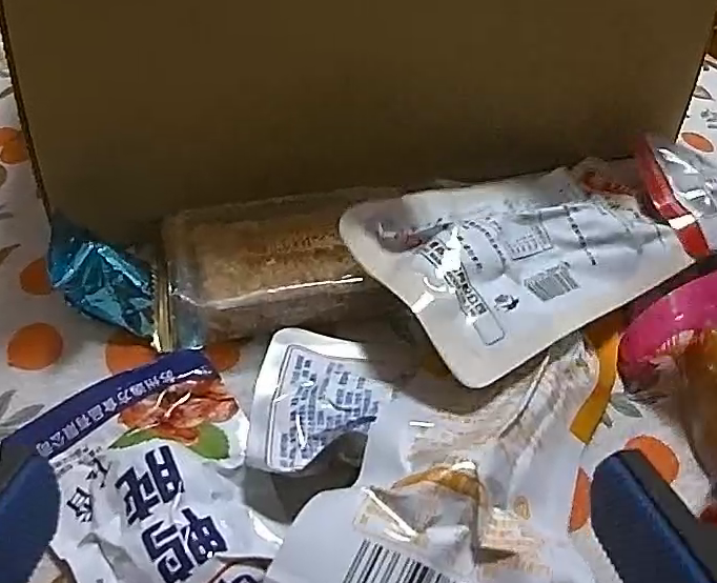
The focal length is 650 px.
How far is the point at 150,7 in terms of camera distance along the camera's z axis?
172 millimetres

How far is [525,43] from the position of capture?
23.1cm

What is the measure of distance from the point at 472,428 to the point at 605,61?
18.1 cm

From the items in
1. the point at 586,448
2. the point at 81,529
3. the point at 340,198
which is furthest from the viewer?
the point at 340,198

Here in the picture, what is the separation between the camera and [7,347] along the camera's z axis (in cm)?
19.5

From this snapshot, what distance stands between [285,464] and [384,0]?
147 millimetres

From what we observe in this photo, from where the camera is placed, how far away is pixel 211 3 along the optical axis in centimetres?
17.8

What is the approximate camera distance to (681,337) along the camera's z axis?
7.52 inches

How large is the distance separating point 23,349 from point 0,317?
0.020 meters

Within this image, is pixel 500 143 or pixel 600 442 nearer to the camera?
pixel 600 442

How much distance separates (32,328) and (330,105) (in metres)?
0.130

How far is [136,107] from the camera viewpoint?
194mm

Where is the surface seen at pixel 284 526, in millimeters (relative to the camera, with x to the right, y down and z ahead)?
(-18, 58, 152)

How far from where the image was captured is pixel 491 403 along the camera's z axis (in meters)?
0.169

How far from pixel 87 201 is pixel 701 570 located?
8.30 inches

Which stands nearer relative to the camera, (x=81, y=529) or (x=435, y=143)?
(x=81, y=529)

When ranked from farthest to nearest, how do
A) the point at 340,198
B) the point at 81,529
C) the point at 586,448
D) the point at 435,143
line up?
the point at 435,143
the point at 340,198
the point at 586,448
the point at 81,529

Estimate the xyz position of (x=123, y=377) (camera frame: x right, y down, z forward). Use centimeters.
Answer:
(-6.6, 2.4, 17.2)

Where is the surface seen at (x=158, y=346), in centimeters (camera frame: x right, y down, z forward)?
(-6.0, 1.7, 18.7)

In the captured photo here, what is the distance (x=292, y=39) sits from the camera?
0.197m

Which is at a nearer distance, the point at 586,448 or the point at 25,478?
the point at 25,478

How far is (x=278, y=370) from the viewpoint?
0.603 ft

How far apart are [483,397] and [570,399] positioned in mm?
29
